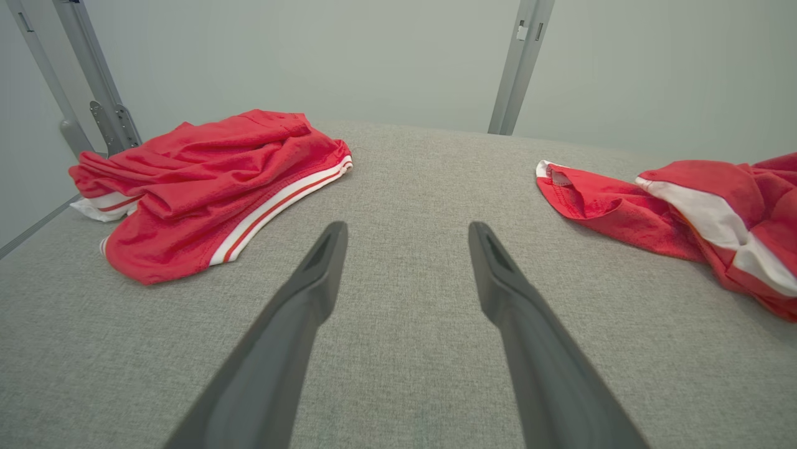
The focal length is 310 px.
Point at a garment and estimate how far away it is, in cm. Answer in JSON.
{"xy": [216, 175], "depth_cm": 22.8}
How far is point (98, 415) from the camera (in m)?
0.143
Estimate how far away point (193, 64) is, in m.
0.638
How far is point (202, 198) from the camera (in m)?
0.207
